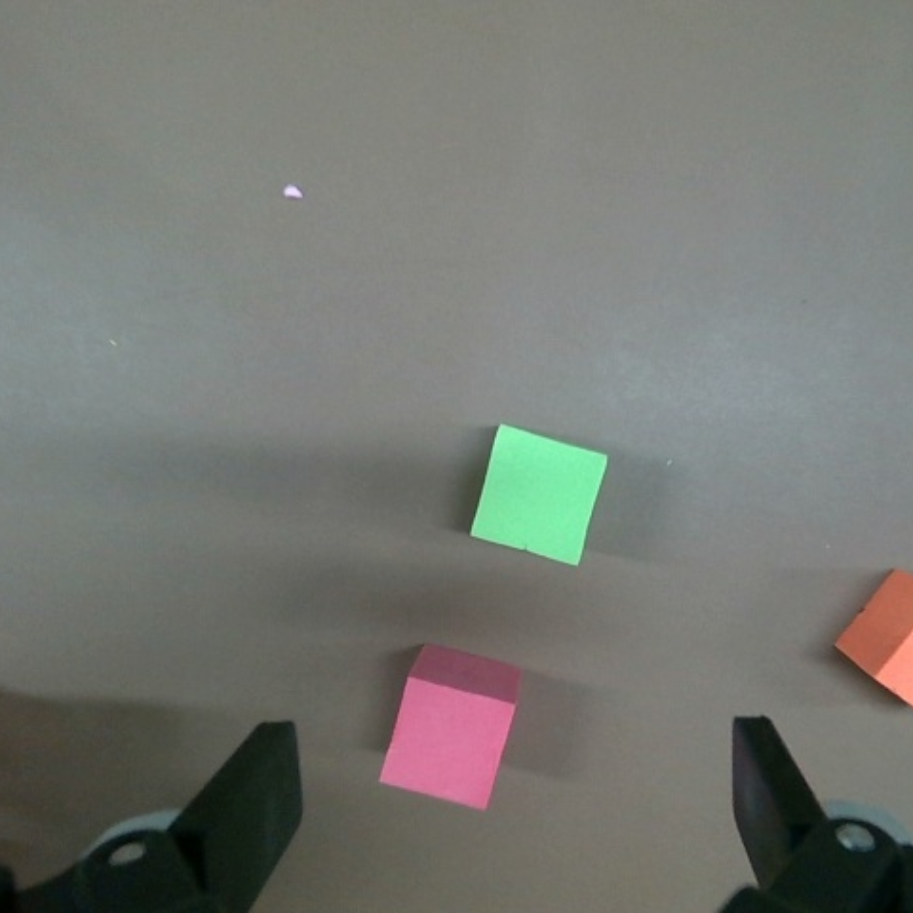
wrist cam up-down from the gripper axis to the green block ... up: 1 in
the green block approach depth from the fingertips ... 9 in
